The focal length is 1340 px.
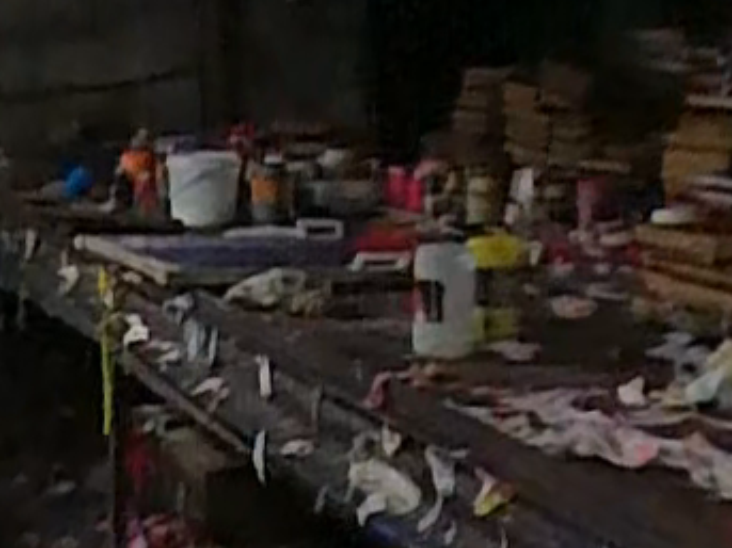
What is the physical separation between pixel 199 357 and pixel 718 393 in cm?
93.0

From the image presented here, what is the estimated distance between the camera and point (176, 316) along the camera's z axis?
7.653 feet

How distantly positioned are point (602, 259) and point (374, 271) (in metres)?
0.561

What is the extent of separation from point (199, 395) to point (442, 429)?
84.4cm

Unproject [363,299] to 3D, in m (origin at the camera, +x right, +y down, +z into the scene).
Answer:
(-0.004, 0.046, 2.407)

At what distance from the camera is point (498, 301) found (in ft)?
6.945

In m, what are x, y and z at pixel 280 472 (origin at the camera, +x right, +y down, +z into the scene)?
(-0.126, 0.292, 1.971)

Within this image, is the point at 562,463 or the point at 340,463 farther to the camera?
the point at 340,463

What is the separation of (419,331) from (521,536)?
1.751 ft

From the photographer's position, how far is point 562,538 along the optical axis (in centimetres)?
140.8

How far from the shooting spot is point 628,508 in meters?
1.366

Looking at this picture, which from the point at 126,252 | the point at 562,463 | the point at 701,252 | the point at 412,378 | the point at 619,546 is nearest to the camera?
the point at 619,546

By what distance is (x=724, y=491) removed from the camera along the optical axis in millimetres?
1387

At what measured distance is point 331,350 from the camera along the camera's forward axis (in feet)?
7.461

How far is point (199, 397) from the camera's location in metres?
2.348

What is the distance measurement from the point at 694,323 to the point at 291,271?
0.729m

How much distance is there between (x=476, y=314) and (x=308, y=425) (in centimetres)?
31.2

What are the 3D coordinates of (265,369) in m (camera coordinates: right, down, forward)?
(-0.163, 0.156, 2.176)

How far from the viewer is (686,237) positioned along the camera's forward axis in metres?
2.288

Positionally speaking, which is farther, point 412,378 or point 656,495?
point 412,378

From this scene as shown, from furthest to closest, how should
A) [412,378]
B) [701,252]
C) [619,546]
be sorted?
[701,252] > [412,378] > [619,546]

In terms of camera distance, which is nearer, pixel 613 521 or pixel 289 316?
pixel 613 521

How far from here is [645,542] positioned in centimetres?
130.6
